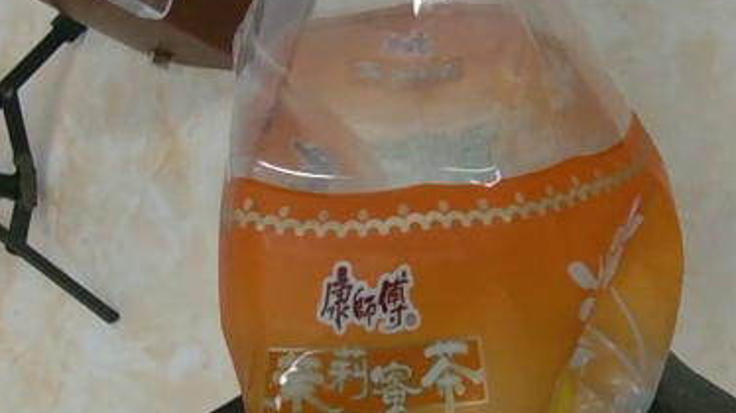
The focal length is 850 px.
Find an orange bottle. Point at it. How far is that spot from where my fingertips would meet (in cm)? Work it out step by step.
Where the fingertips would meet: pixel (484, 319), depth ≈ 14.9 cm
Orange bottle: pixel (443, 231), depth ≈ 8.4 cm
Ahead = object depth - fingertip depth = 8.4 - 14.9 = -6.5 cm
Right of the fingertips ≈ -0.4 cm
Down from the fingertips ≈ -1.7 cm
Total distance = √(ahead² + right² + down²) = √((-6.5)² + (-0.4)² + (-1.7)²) = 6.7 cm
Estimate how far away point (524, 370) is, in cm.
8.5
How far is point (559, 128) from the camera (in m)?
0.093
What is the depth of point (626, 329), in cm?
9.5
